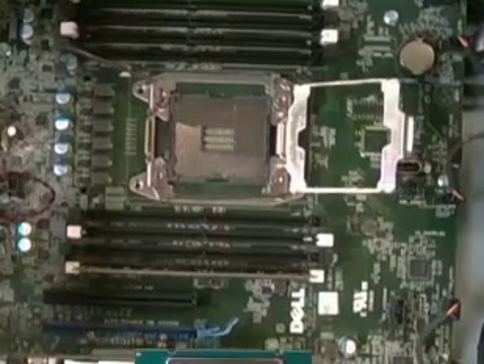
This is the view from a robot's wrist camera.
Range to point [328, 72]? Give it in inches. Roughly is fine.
15
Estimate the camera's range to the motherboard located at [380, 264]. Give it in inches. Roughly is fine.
15
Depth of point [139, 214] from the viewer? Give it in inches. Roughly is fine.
14
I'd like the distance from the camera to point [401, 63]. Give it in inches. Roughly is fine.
15
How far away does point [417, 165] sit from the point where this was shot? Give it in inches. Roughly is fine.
15
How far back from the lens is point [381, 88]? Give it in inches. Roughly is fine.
14
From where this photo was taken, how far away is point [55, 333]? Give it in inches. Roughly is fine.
14
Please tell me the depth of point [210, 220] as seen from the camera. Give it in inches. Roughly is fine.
14
